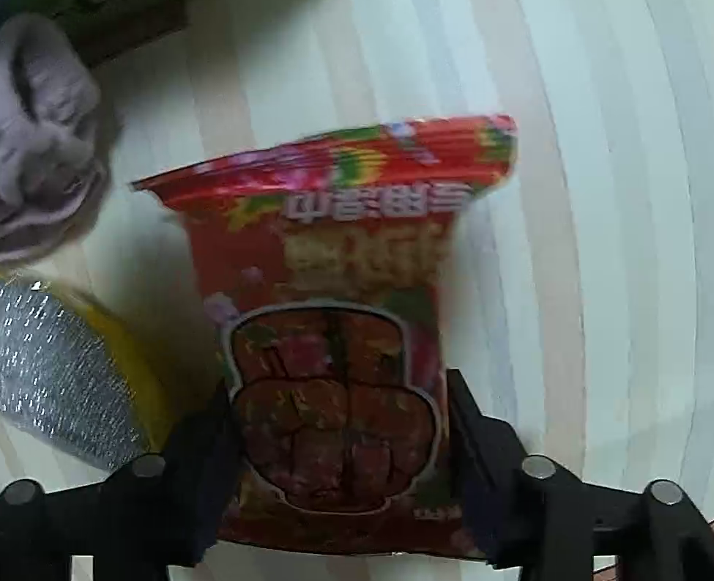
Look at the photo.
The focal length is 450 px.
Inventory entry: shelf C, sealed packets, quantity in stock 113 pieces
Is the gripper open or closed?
The gripper is open, with its two fingers apart.
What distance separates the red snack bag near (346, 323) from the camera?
81 mm
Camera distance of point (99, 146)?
106 mm
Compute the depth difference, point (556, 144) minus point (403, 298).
22 mm
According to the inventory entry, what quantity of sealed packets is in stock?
There are 113 pieces in stock.
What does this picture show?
A shiny red packet with printed lettering lies between the two black fingers of a gripper on a pale striped surface, with a bundled lilac cloth item and a silver-and-yellow object to the left.
